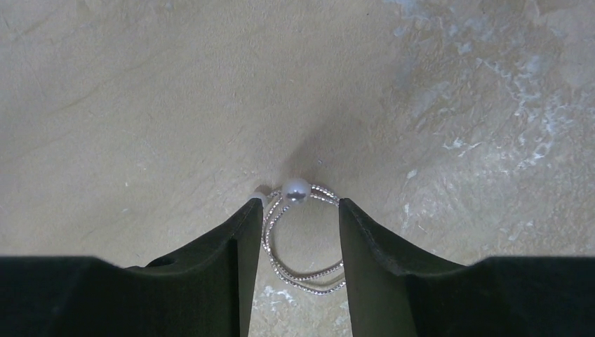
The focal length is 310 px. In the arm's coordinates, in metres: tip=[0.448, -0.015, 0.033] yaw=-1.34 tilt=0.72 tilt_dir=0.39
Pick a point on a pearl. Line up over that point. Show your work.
Pearl: at (295, 190)
Where the gripper would land: (305, 193)
Error right in the image ≈ -0.005 m
Error up in the image ≈ 0.002 m
Image right, in the arm's axes = (cos(yaw), sin(yaw)) = (cos(-1.34), sin(-1.34)) = (0.229, -0.973)
Image up, in the arm's axes = (-sin(yaw), cos(yaw)) = (0.973, 0.229)
Move = error right × image right + error up × image up = -0.005 × (0.229, -0.973) + 0.002 × (0.973, 0.229) = (0.001, 0.005) m
Target = tip + move = (0.448, -0.015) + (0.001, 0.005) = (0.449, -0.010) m
Length of the move = √(0.001² + 0.005²) = 0.005 m
Already lined up (within 0.02 m)? 0.005 < 0.02, so yes
